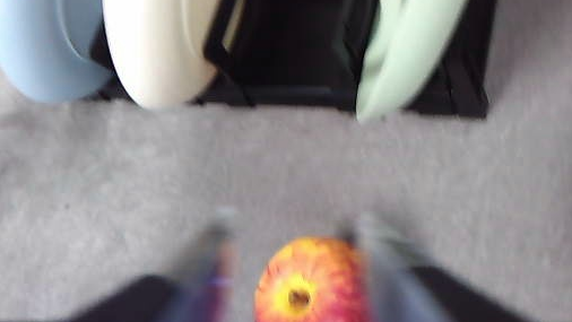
- In this image, is the apple seen at (313,301) less than 0.08 meters from the tips of the fingers?
- No.
